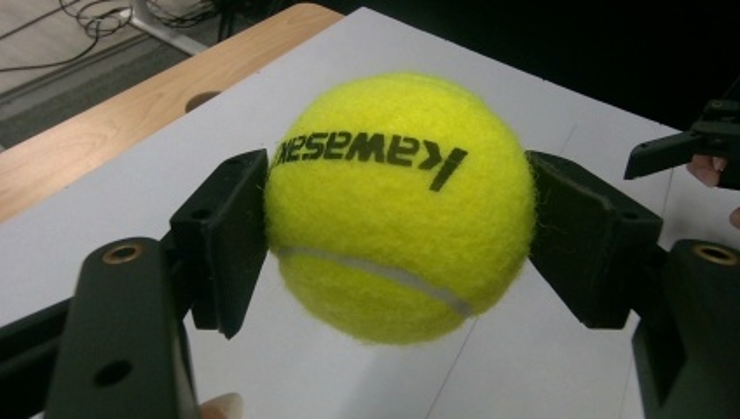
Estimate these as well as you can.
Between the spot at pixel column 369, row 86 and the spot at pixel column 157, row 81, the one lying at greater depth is the spot at pixel column 157, row 81.
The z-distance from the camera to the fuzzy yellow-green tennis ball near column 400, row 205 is 7.8 centimeters.
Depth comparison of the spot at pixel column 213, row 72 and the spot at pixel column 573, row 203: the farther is the spot at pixel column 213, row 72.
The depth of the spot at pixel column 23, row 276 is 23.4 centimeters.
